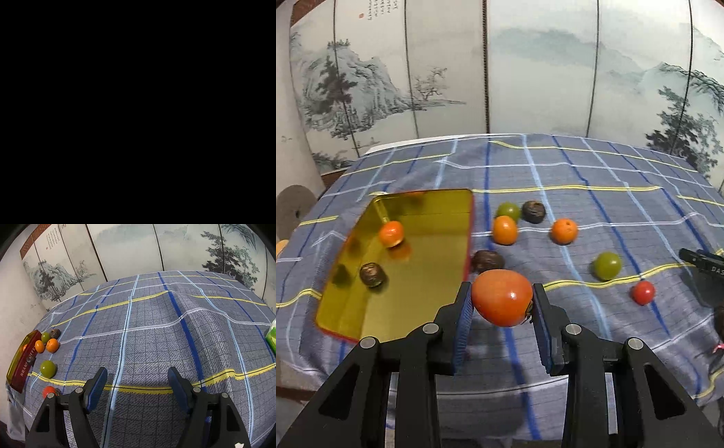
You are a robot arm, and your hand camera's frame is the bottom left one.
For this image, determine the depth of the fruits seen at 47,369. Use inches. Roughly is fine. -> 6 inches
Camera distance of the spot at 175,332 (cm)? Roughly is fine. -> 16 centimetres
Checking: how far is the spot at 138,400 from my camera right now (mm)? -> 107 millimetres
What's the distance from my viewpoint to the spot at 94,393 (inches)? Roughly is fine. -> 3 inches
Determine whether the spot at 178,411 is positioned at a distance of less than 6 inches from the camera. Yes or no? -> yes
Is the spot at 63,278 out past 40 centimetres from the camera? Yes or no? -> yes
